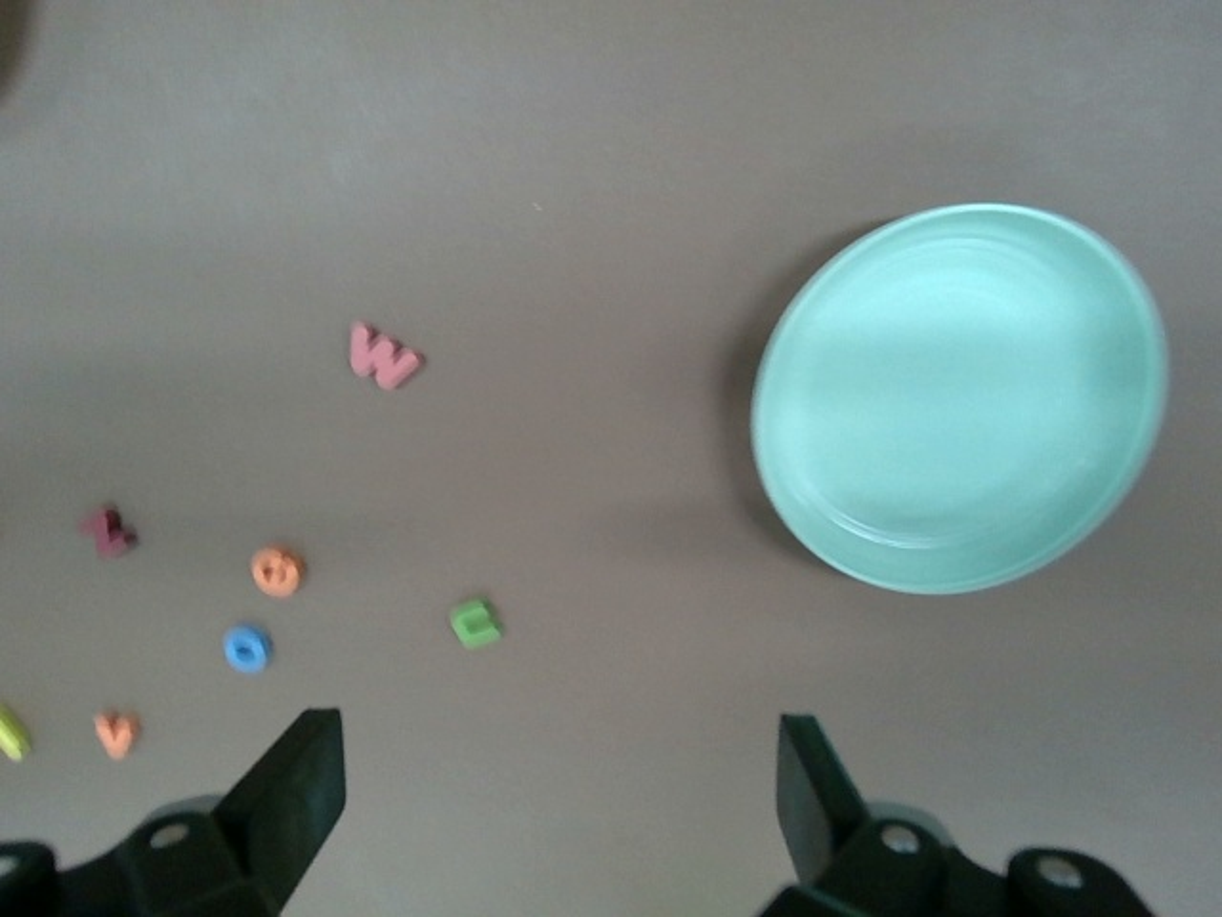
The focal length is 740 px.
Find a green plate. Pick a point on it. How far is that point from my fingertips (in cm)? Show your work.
Where the fingertips would meet: at (567, 730), depth: about 16.4 cm
Green plate: at (961, 398), depth: about 38.4 cm
Ahead = object depth - fingertip depth = 38.4 - 16.4 = 22.0 cm
Right of the fingertips: about 19.1 cm
Down from the fingertips: about -9.3 cm
Straight-line distance = sqrt(ahead^2 + right^2 + down^2) = sqrt(22.0^2 + 19.1^2 + (-9.3)^2) = 30.6 cm
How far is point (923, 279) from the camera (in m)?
0.36
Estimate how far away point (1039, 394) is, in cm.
38.1
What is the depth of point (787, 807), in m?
0.14
